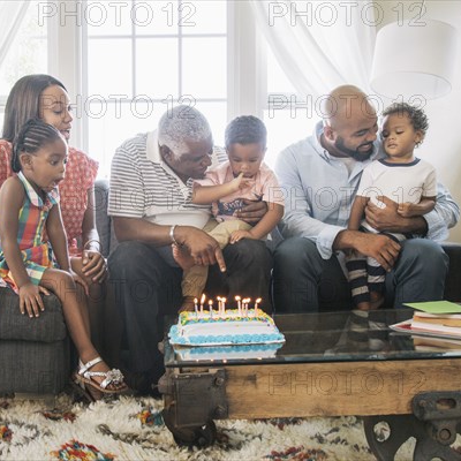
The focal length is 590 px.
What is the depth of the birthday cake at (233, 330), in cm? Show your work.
Edges: (168, 333), (278, 328)
Physical size ≈ 26.9 cm
Apparent size = sqrt((278 - 168)^2 + (333 - 328)^2) = 110 px
Depth = focal length * physical size / apparent size = 590 * 26.9 / 110 = 144.3 cm
